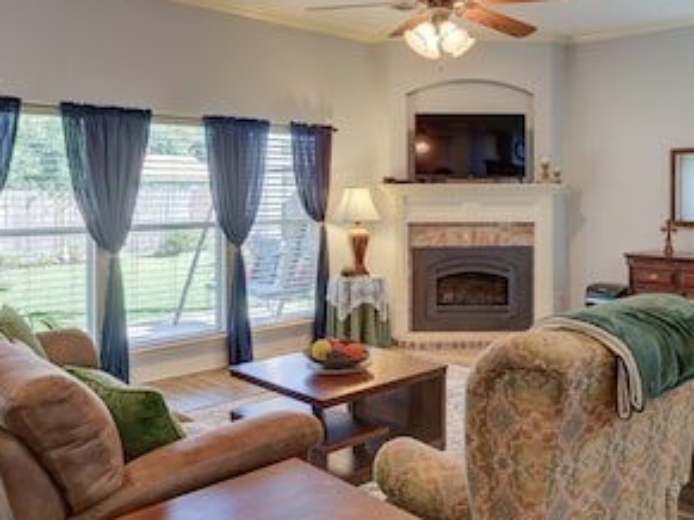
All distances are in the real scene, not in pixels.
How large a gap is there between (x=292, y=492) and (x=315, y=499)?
9cm

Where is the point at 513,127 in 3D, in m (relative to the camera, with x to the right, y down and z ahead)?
(1.61, -1.27, 6.30)

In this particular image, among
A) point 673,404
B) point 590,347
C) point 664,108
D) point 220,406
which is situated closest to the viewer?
point 590,347

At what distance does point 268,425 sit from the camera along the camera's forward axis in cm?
237

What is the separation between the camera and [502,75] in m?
6.27

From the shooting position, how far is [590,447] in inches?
71.9

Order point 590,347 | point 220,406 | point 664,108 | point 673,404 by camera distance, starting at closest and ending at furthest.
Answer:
point 590,347 < point 673,404 < point 220,406 < point 664,108

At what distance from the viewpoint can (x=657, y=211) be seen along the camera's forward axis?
586 centimetres

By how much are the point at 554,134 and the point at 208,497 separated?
5.19 metres

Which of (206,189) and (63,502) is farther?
(206,189)

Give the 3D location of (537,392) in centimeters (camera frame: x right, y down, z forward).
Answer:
(49, 33, 173)

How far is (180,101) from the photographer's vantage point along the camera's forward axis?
546cm

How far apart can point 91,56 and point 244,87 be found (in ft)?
3.89

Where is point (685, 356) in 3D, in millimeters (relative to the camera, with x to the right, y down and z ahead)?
(999, 285, 1929)

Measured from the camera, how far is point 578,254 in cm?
652

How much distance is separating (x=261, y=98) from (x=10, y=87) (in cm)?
184

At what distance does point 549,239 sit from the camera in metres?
6.23

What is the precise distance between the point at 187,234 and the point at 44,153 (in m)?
1.19

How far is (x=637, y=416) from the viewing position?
1.96 meters

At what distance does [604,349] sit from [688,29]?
496cm

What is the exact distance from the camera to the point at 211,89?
5592 mm

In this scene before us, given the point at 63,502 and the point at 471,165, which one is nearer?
the point at 63,502

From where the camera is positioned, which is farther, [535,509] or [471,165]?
[471,165]
